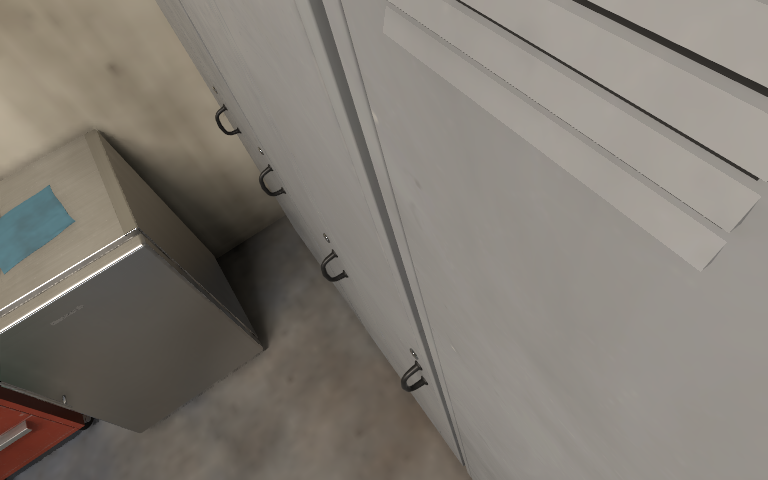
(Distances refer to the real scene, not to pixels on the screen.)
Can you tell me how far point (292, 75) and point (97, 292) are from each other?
117.5 centimetres

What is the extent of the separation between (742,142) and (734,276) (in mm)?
37

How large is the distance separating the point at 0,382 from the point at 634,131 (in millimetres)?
1599

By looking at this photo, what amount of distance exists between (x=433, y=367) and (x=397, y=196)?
485 millimetres

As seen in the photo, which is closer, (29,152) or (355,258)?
(355,258)

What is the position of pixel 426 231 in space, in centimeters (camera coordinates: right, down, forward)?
(2.7, -0.5, 30.3)

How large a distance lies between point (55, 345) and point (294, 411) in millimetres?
829

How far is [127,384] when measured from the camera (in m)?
1.602

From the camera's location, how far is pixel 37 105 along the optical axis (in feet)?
4.741

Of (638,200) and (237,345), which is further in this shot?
(237,345)

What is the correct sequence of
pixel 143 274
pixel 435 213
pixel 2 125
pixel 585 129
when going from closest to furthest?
pixel 585 129 → pixel 435 213 → pixel 143 274 → pixel 2 125

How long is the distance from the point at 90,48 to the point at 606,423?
1.672m

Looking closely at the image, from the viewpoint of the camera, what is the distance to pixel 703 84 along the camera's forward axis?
86 millimetres

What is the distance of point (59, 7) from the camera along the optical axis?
51.96 inches

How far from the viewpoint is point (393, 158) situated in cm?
27.3

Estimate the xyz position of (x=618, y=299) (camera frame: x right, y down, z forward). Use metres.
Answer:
(0.074, 0.019, 0.154)

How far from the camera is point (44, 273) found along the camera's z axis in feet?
4.176

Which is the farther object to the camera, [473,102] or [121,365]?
[121,365]

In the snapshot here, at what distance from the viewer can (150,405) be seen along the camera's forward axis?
175.0cm

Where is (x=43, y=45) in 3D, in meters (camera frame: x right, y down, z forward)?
(-0.954, -0.545, 1.356)

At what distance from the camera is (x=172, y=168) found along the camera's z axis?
1836 mm

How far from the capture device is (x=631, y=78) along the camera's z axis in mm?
97

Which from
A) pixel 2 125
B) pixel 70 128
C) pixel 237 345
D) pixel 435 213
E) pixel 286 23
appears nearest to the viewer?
pixel 435 213
